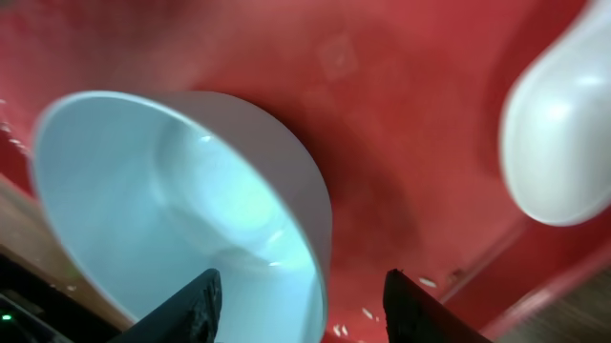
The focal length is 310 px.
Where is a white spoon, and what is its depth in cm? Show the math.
Position in the image: (558, 143)
Edges: (555, 44), (555, 226)
Span in pixels = 226 - 44 = 182 px
Physical span ≈ 5.2 cm
Distance = focal length * physical span / span in pixels = 310 * 5.2 / 182 = 8.9 cm
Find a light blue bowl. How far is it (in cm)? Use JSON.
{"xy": [182, 210], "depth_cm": 16.0}
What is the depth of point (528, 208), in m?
0.093
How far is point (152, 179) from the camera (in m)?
0.152
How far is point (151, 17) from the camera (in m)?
0.122
